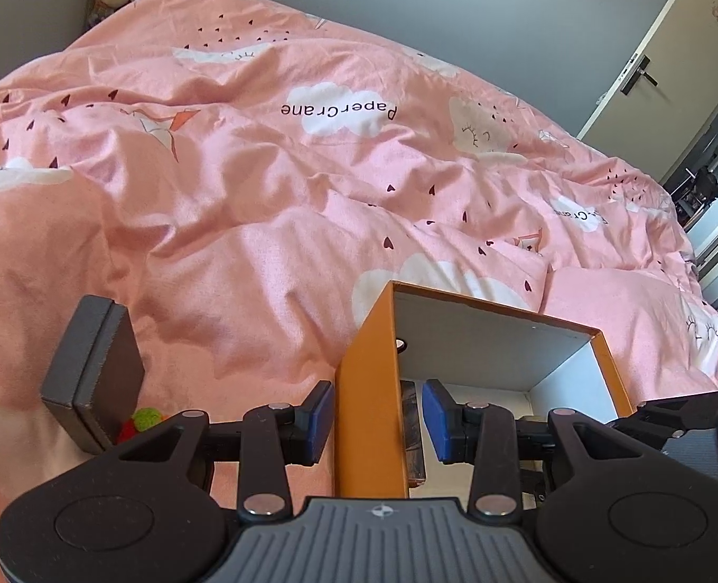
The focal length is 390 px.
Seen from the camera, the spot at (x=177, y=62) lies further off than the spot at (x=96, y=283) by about 25.0 cm.
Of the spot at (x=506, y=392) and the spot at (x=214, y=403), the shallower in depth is the spot at (x=214, y=403).
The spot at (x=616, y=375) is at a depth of 28.2 cm.
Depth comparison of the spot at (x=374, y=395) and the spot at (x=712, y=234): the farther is the spot at (x=712, y=234).
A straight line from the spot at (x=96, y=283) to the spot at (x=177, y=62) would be 44.5 cm long.
